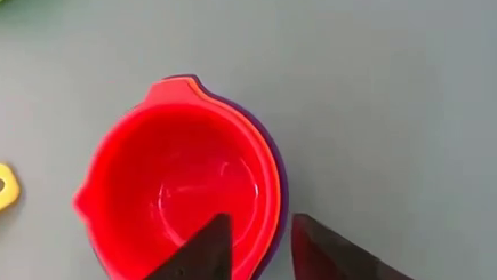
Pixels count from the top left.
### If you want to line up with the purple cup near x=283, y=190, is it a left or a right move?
For the purple cup near x=283, y=190, it's right.

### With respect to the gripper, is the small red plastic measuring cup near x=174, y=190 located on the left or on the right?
Left, no doubt.

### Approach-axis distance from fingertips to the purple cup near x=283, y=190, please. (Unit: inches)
Around 1.1 in forward.

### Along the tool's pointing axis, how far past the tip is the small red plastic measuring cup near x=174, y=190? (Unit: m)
Still 0.059 m.

